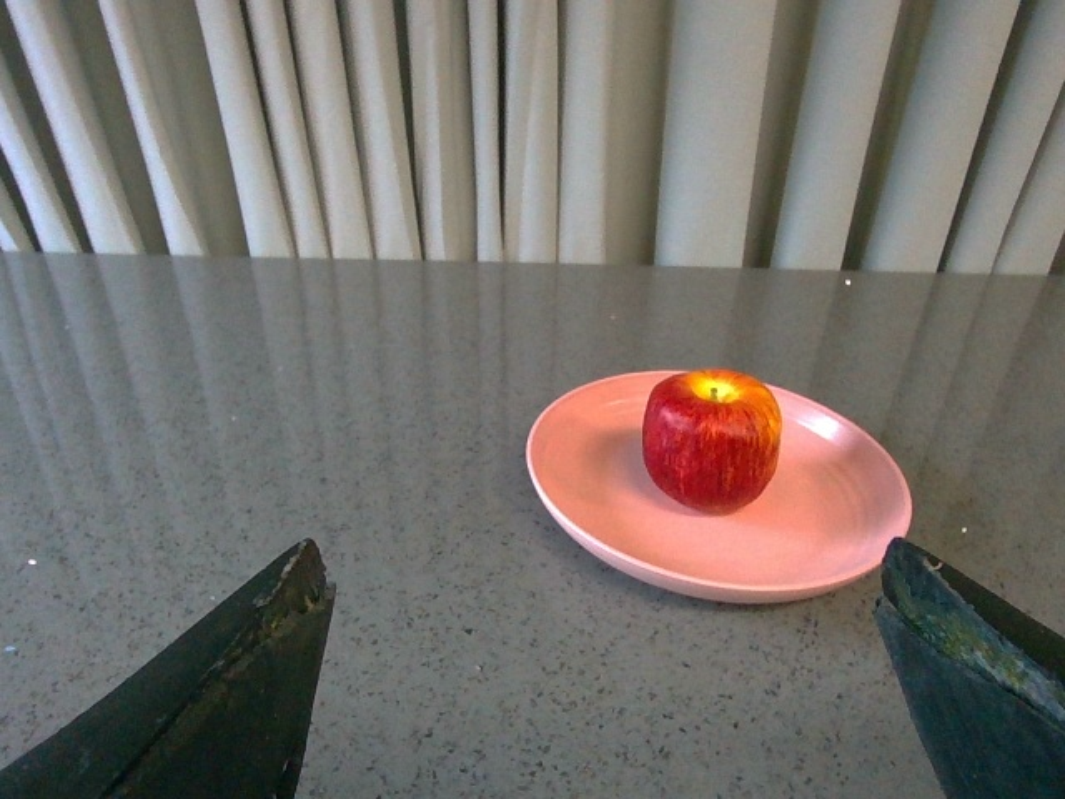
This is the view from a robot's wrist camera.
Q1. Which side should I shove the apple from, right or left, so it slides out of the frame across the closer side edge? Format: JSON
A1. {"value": "left"}

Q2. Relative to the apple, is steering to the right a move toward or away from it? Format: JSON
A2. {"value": "toward"}

